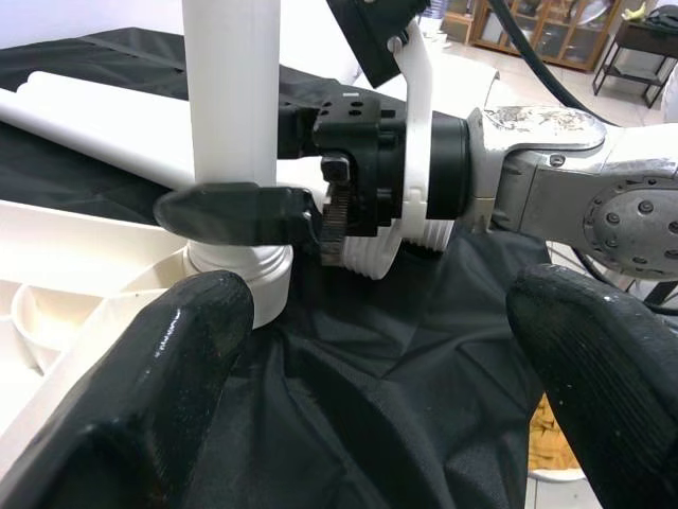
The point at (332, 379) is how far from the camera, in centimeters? 19.2 centimeters.
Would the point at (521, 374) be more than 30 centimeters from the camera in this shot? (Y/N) N.
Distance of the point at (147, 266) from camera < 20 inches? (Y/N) Y.
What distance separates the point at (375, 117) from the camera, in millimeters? 180 millimeters.
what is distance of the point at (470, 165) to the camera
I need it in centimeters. 18.9 centimeters.
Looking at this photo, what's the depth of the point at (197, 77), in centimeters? 17.1 centimeters.
